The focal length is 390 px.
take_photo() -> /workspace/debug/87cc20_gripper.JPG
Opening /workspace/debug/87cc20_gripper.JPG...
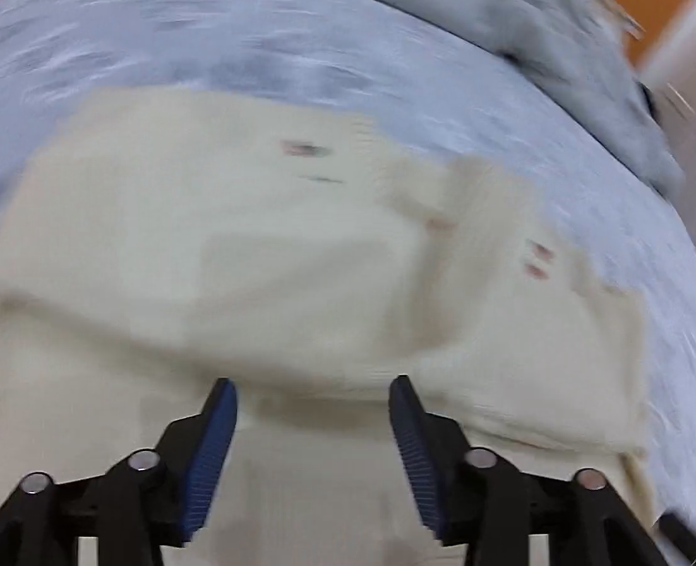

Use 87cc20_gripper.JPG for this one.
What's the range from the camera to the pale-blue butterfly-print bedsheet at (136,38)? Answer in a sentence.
The depth of the pale-blue butterfly-print bedsheet at (136,38) is 289 millimeters.
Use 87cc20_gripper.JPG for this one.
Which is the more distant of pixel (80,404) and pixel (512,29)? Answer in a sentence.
Between pixel (80,404) and pixel (512,29), the one lying at greater depth is pixel (512,29).
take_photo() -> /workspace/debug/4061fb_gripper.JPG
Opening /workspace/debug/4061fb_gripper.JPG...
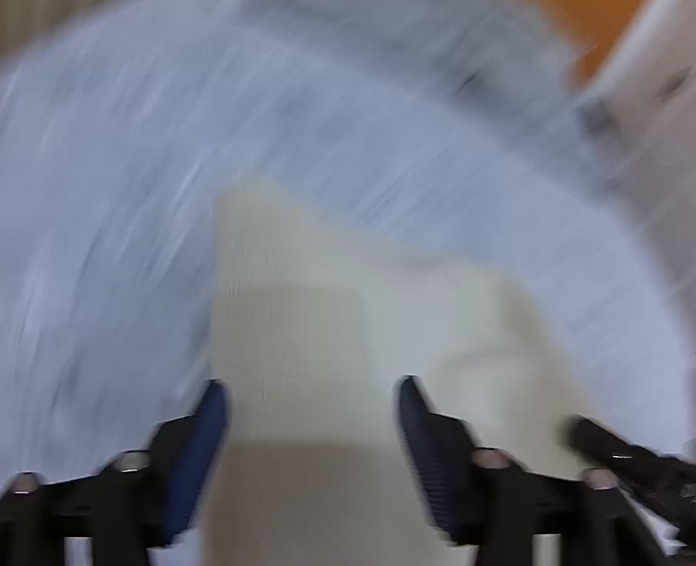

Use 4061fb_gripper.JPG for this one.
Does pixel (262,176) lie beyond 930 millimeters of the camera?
no
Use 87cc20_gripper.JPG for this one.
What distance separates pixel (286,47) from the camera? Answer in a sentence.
The estimated depth of pixel (286,47) from the camera is 374 millimeters.
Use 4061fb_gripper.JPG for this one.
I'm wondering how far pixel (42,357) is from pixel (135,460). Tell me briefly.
The distance separating pixel (135,460) and pixel (42,357) is roughly 199 millimeters.
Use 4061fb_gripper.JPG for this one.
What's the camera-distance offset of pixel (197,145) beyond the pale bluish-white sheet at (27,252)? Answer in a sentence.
Relative to the camera, pixel (197,145) is deeper than the pale bluish-white sheet at (27,252) by 163 millimeters.
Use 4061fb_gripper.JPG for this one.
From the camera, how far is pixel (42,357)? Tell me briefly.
Measured from the camera, pixel (42,357) is 197 millimeters away.
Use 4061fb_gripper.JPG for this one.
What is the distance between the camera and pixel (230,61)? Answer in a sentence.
Relative to the camera, pixel (230,61) sits at a depth of 564 millimeters.
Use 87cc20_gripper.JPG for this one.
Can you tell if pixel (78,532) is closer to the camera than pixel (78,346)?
yes
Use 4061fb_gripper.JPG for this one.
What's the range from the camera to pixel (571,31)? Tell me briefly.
The camera's distance to pixel (571,31) comes out to 1634 millimeters.
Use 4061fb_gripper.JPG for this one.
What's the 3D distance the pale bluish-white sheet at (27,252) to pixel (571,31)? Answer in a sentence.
The vector from the pale bluish-white sheet at (27,252) to pixel (571,31) has a length of 2552 millimeters.
